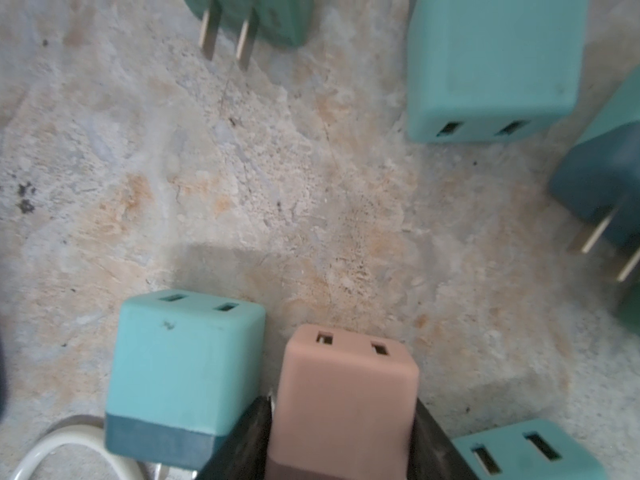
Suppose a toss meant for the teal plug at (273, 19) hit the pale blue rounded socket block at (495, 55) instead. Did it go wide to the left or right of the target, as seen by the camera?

Right.

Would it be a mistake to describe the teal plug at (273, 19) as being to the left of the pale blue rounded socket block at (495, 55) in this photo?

No.

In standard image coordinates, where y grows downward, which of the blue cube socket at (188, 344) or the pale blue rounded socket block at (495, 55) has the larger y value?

The blue cube socket.

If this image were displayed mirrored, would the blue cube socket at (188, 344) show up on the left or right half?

Right.

